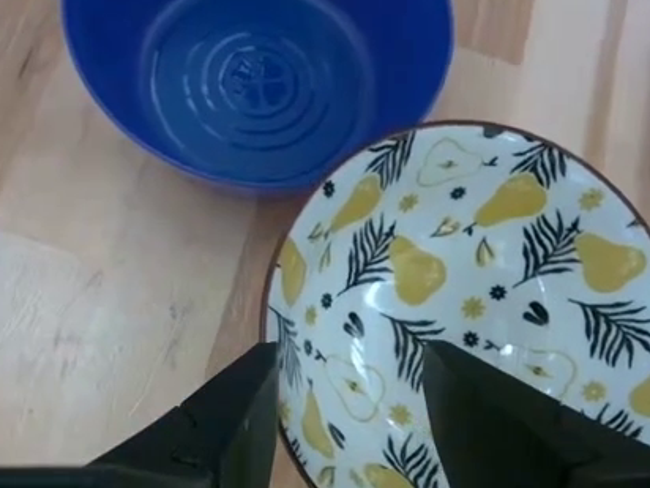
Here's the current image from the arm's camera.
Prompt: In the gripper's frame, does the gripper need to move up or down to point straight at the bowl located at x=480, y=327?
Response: down

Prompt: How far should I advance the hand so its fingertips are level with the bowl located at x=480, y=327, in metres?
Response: 0.068

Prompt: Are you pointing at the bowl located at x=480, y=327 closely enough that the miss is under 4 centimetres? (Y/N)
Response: N

